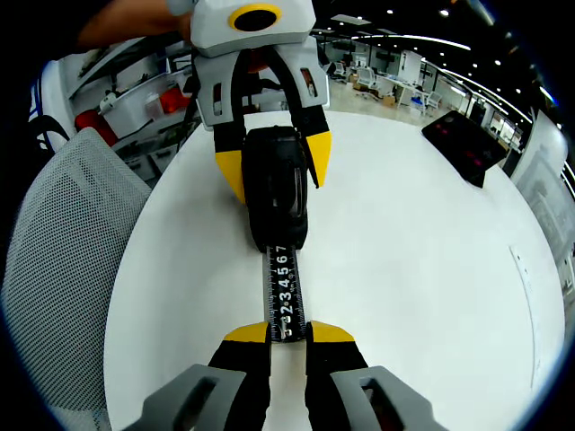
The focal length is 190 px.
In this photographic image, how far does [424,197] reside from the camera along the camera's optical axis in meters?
0.21

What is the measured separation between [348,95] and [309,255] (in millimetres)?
4125

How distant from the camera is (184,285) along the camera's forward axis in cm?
14.4

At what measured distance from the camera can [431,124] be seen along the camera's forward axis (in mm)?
356

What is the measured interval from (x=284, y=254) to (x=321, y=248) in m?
0.04

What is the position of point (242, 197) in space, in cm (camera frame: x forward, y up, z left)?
(15.3, 2.6, 4.0)

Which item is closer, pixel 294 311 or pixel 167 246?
pixel 294 311

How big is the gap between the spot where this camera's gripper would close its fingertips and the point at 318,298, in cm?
2.4

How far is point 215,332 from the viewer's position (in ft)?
0.40

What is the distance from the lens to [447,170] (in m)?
0.26

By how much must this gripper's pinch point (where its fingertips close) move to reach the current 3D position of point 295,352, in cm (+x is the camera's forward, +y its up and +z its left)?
(-1.2, -2.5, 0.0)

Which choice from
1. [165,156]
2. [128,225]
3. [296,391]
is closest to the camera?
[296,391]

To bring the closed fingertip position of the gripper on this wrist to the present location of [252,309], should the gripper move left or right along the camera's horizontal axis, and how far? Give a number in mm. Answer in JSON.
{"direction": "left", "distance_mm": 33}

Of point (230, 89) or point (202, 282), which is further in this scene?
point (202, 282)

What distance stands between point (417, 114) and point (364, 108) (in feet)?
4.87

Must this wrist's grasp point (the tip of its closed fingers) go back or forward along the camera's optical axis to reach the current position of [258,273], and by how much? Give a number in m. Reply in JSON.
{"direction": "forward", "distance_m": 0.028}

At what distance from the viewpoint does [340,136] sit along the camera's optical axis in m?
0.31

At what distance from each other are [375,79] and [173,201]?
15.354 ft

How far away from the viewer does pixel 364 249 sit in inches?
6.50

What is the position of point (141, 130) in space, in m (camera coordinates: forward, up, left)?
(0.748, 0.578, 0.871)

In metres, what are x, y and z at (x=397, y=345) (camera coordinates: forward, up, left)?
(0.109, -0.090, -0.083)

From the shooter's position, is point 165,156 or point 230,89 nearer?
point 230,89

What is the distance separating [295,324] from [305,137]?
13.6 centimetres

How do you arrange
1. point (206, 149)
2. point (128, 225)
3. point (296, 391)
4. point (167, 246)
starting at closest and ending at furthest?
point (296, 391), point (167, 246), point (128, 225), point (206, 149)

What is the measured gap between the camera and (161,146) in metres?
1.10

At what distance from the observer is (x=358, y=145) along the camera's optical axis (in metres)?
0.29

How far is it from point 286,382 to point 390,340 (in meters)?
0.08
